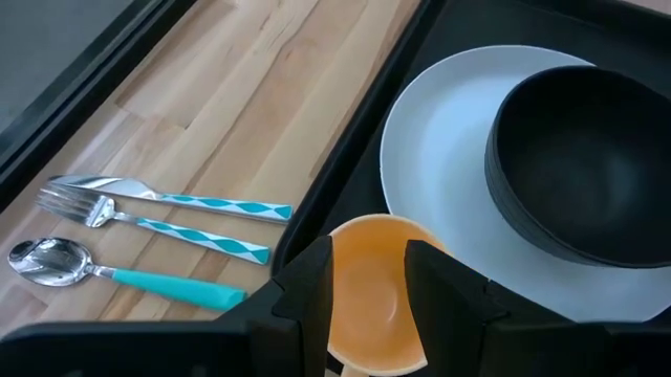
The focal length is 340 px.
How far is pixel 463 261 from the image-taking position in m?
0.277

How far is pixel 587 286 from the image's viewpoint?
265 millimetres

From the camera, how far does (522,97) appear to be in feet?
0.844

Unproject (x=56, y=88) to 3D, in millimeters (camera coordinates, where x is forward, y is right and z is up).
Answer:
(339, -285, 104)

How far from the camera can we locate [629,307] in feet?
0.838

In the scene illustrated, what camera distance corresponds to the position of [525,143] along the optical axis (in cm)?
28.8

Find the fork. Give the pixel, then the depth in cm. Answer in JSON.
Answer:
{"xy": [101, 213], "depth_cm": 29.6}

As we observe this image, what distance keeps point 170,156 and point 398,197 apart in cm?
21.6

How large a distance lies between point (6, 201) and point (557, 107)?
1.590 feet

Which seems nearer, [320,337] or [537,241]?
[320,337]

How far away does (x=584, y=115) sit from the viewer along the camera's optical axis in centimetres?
27.7

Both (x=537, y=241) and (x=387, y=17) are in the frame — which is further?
(x=387, y=17)

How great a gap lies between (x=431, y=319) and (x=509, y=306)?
0.94 inches

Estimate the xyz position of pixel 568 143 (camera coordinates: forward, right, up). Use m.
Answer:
(0.290, 0.199, 0.041)

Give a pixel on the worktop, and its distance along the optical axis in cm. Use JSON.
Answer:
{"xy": [253, 95], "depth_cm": 34.3}

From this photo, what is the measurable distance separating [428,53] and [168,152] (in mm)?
280

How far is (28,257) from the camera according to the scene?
0.915ft

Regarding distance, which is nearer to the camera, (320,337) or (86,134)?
(320,337)

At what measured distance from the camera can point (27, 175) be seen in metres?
0.309
